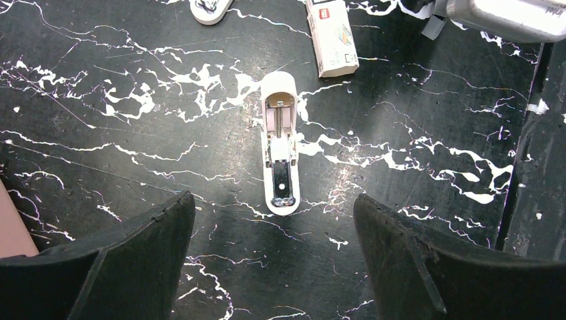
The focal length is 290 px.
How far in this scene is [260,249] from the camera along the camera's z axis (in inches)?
9.20

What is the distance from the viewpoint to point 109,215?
9.05 inches

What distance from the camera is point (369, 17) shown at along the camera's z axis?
0.814ft

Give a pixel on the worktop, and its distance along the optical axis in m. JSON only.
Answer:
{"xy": [133, 167], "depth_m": 0.233}

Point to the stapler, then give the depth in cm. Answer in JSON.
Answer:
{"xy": [280, 150], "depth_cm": 22.1}

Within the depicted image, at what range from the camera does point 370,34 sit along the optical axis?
247 millimetres

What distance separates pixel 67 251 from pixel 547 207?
33.7cm

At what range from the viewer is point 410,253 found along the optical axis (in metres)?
0.086

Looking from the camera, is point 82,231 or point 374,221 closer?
point 374,221

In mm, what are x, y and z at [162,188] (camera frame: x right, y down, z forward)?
(-93, 21, 233)

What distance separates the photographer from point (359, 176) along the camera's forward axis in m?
0.240

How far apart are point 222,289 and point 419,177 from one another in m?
0.187

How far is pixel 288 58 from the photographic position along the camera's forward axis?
243 millimetres

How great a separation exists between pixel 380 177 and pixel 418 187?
0.113ft

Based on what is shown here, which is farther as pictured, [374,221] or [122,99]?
[122,99]

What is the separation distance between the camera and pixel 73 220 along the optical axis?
228mm

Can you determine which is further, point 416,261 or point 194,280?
point 194,280

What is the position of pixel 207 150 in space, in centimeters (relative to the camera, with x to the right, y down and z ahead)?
(-5.8, -1.0, 23.6)

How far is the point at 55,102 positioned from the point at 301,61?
20.5 cm
